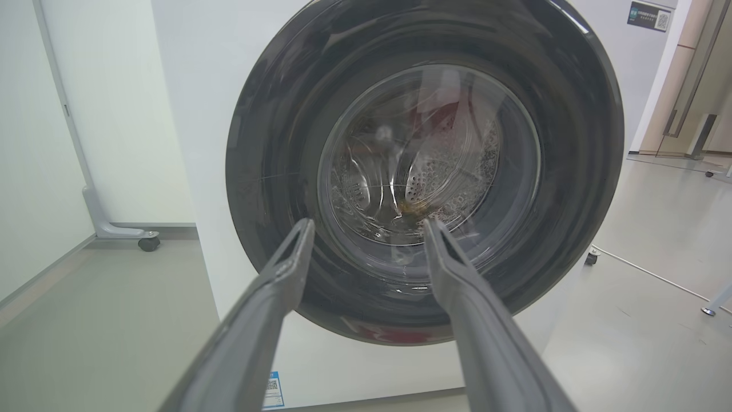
Q: If I'm looking through this camera, how far away is point 279,146?
A: 0.283m.
Q: If I'm looking through this camera, how far away is point 446,180?
A: 0.397m.
Q: If I'm looking through this camera, how far away is point 193,130?
A: 0.282m.
Q: If I'm looking through this camera, how far away is point 274,30?
A: 0.258m.
Q: If I'm looking through this camera, how far away is point 484,54?
A: 0.281m.
